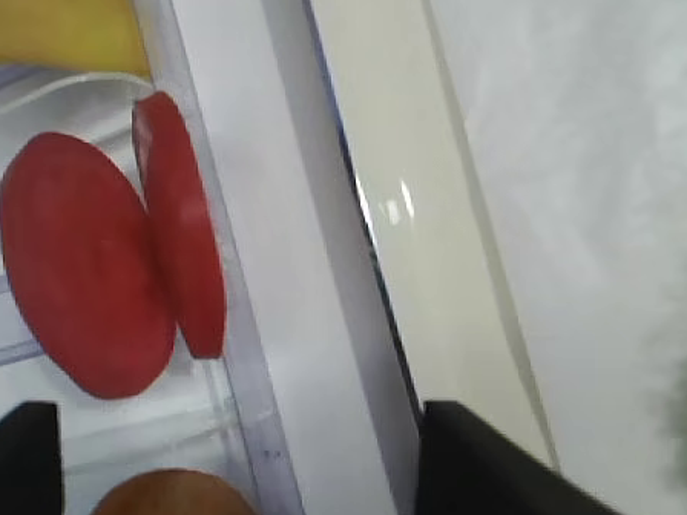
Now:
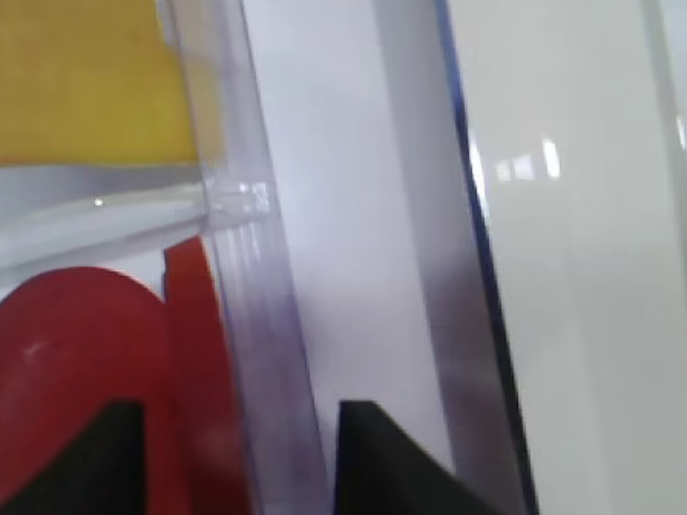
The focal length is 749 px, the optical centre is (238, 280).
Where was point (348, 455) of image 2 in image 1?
on the gripper
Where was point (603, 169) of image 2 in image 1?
[399, 46]
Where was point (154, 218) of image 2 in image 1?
[110, 127]
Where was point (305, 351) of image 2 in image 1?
[227, 201]
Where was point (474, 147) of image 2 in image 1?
[324, 44]
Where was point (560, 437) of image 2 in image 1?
[391, 218]
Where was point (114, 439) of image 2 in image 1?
on the gripper
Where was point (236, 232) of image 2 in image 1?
hidden
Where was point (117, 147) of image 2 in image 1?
[91, 55]
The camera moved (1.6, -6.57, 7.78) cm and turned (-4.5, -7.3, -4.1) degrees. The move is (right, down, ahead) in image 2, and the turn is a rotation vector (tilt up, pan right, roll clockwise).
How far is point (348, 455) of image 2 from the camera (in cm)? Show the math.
In image 1: it moves with the camera, so can't triangulate
Depth ≈ 10.6 cm
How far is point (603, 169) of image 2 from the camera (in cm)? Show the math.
In image 1: (399, 46)
Lens distortion: small
Corrected for the turn = (399, 46) rotated by (4.5, 7.3, 4.1) degrees = (528, -14)
Shift in y = -14 - 169 = -183 px
Pixels from centre = -14 - 280 = -294 px
Depth = (focal length · move down - pixels from centre · move ahead) / shift = (749 · (-6.57) - (-294) · 7.78) / (-183) = (-4920.93 - (-2287.32)) / (-183) = -2633.61 / (-183) = 14.4 cm
